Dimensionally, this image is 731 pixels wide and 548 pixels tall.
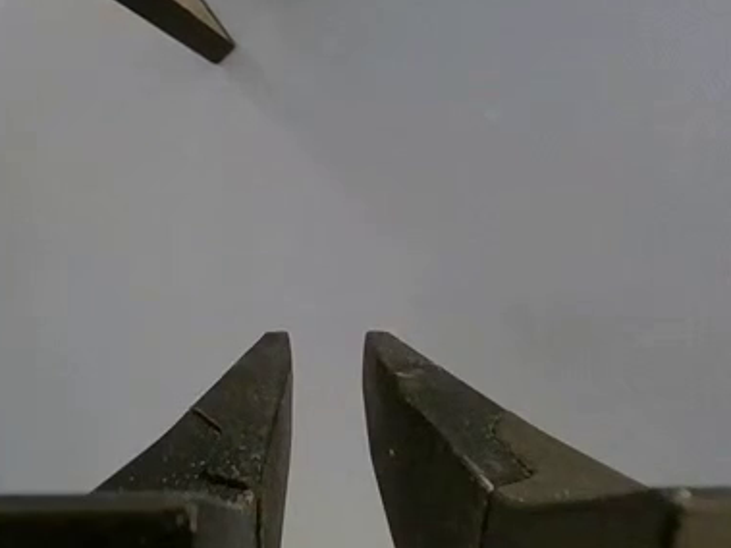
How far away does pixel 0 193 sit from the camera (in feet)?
0.911

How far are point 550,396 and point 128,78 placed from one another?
20.5cm

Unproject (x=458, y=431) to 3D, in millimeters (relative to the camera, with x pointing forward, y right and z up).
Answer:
(72, 10, -17)

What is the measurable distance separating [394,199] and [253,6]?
0.096m

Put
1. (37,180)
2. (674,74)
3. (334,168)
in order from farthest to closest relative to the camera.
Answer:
(37,180), (334,168), (674,74)

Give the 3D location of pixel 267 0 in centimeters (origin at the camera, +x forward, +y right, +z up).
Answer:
(23.5, -3.8, 10.4)

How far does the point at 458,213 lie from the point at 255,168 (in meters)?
0.078

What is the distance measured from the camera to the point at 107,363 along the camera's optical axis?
256 mm

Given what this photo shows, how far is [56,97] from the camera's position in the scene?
268 millimetres

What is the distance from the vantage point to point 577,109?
201 millimetres

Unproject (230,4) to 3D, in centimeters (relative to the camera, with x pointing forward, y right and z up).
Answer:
(24.0, -5.3, 10.6)

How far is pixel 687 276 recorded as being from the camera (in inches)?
7.55

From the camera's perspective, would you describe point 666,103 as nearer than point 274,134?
Yes

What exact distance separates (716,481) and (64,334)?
244 millimetres

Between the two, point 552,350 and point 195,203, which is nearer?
point 552,350

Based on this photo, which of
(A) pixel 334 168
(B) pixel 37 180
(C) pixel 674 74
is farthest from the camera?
(B) pixel 37 180

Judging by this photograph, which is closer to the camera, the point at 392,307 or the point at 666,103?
the point at 666,103

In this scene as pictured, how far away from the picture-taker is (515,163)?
0.678 ft

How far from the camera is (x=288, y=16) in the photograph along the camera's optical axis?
0.232 m

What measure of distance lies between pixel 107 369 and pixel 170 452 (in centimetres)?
21.3

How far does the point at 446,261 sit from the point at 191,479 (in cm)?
16.1

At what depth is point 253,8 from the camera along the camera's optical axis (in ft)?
0.777

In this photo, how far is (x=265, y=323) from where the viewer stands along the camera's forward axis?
23.3cm
